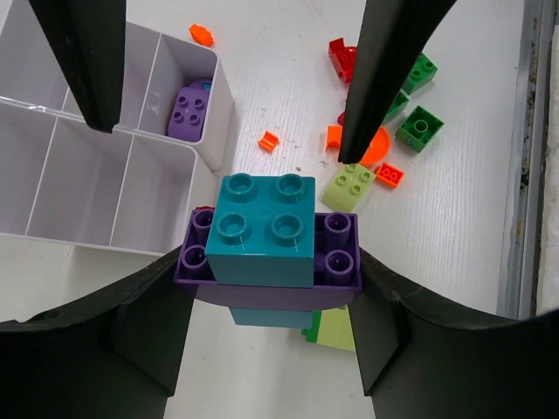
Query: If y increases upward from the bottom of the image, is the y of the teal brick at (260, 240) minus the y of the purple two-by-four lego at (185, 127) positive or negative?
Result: Negative.
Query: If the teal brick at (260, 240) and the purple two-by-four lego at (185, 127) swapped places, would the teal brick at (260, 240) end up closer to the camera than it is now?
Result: No.
